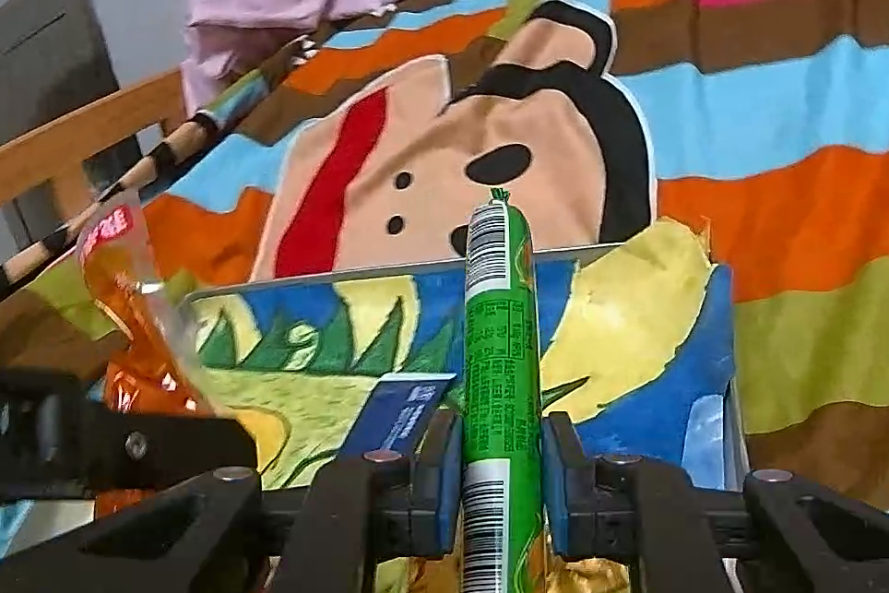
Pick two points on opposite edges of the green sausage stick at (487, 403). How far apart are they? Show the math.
True size ≈ 1.8 cm
Opposite edges: (458, 403), (541, 403)
Size in pixels = 541 − 458 = 83 px
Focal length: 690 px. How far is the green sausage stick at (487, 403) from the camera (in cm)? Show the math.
Depth = focal length × true size ÷ size in pixels = 690 × 1.8 ÷ 83 = 15.0 cm
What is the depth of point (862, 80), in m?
0.379
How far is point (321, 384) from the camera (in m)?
0.392
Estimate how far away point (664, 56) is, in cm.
45.4
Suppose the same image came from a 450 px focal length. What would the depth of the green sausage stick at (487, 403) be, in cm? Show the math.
Depth = focal length × true size ÷ size in pixels = 450 × 1.8 ÷ 83 = 9.8 cm
